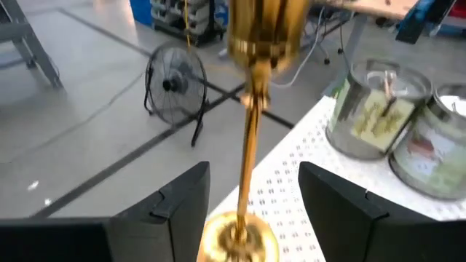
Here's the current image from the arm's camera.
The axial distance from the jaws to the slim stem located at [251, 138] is 6 mm.
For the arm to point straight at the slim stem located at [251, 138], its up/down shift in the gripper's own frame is 15 mm up.
